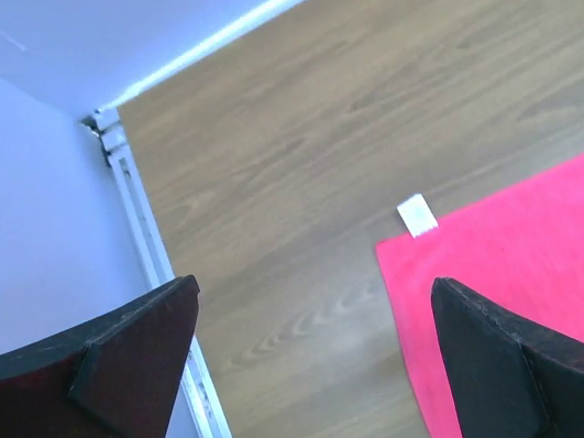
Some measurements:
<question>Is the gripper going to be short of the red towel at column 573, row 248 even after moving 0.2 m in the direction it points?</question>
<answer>no</answer>
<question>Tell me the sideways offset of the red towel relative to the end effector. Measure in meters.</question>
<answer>0.210 right</answer>
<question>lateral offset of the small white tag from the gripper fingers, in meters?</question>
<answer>0.082 right</answer>
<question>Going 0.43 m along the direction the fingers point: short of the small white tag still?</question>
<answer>no</answer>
